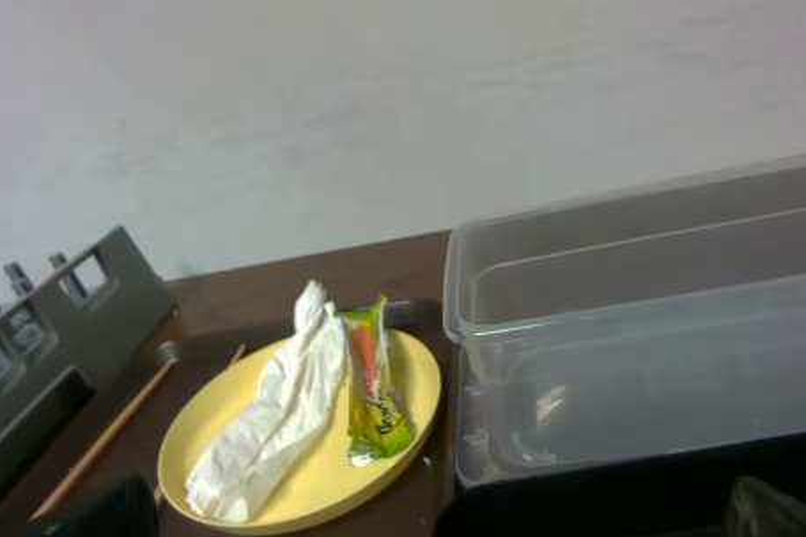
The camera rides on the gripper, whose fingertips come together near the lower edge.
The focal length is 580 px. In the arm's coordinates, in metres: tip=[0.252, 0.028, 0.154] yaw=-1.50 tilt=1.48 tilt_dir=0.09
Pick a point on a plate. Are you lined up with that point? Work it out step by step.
Plate: pixel (314, 488)
Going straight down, the gripper lands: below the picture
Offset right in the picture ≈ -0.113 m
Offset up in the picture ≈ 0.174 m
Picture right, in the arm's axes = (cos(yaw), sin(yaw)) = (cos(-1.50), sin(-1.50)) = (0.071, -0.997)
Picture up, in the arm's axes = (-sin(yaw), cos(yaw)) = (0.997, 0.071)
Move = offset right × picture right + offset up × picture up = -0.113 × (0.071, -0.997) + 0.174 × (0.997, 0.071) = (0.165, 0.125) m
Target = tip + move = (0.252, 0.028) + (0.165, 0.125) = (0.417, 0.153) m
Distance to move = √(0.165² + 0.125²) = 0.207 m
Lined up (within 0.02 m)? 0.207 ≥ 0.02, so no
